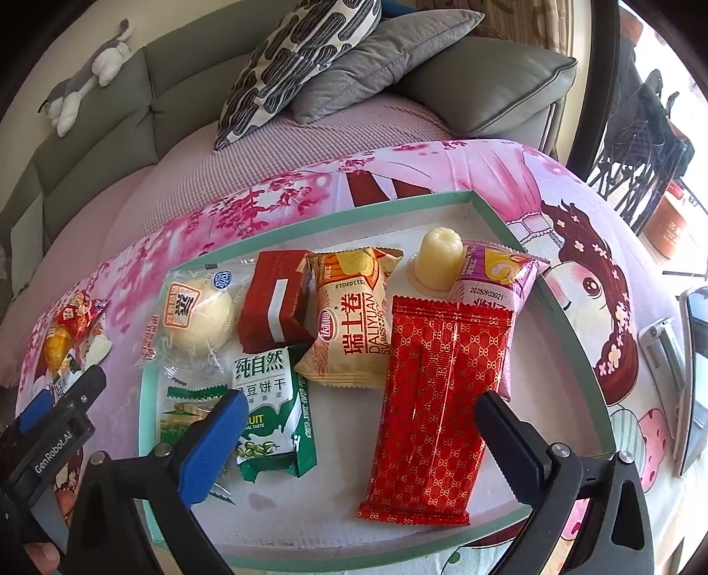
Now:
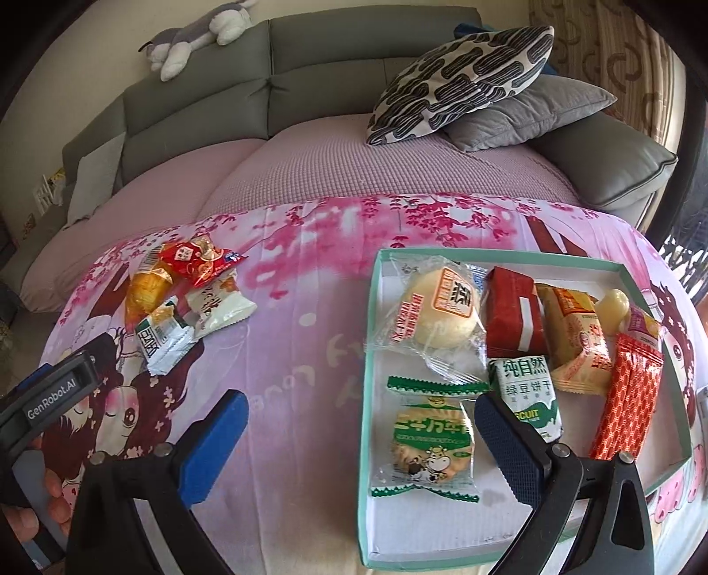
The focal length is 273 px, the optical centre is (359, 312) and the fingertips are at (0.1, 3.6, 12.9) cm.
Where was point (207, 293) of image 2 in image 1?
[86, 341]
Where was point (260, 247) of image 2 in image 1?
[119, 288]
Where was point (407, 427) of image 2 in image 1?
[167, 431]
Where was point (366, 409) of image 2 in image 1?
[143, 420]
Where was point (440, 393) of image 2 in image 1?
[194, 398]
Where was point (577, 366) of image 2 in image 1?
[321, 355]
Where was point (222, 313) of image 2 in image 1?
[90, 356]
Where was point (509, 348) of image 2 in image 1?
[266, 341]
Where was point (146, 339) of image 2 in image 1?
[58, 388]
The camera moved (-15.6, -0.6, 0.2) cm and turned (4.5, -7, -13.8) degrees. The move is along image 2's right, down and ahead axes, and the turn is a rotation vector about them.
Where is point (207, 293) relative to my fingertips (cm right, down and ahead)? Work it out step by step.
In image 1: (86, 341)
Lens distortion: too large to triangulate
Depth by eye: about 23.9 cm
Right of the camera: about -15.0 cm
Down from the camera: about -1.8 cm
From the fingertips = (right, down, depth) - fingertips = (-15.0, -1.8, 23.9) - (0.1, 3.6, 12.9) = (-15.1, -5.4, 11.0) cm
Between the fingers? no
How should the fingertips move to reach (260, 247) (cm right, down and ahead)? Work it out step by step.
In image 1: (119, 288)
Lens distortion: too large to triangulate
Depth by eye: about 29.6 cm
Right of the camera: about -11.4 cm
Down from the camera: about -7.6 cm
From the fingertips = (right, down, depth) - fingertips = (-11.4, -7.6, 29.6) - (0.1, 3.6, 12.9) = (-11.5, -11.2, 16.7) cm
Between the fingers? no
